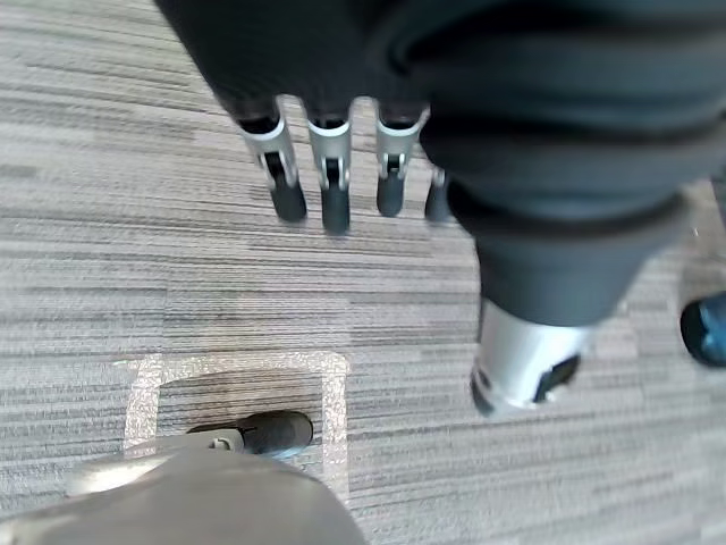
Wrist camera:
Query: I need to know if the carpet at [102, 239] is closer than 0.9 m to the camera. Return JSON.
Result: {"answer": true}
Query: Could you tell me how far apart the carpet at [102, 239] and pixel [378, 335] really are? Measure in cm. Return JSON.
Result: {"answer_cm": 47.8}
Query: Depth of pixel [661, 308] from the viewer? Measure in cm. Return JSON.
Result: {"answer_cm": 83.4}
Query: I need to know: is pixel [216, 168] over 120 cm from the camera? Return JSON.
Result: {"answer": false}
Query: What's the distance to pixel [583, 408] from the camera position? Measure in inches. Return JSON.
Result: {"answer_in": 27.8}
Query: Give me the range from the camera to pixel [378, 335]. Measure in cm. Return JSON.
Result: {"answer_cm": 62.7}
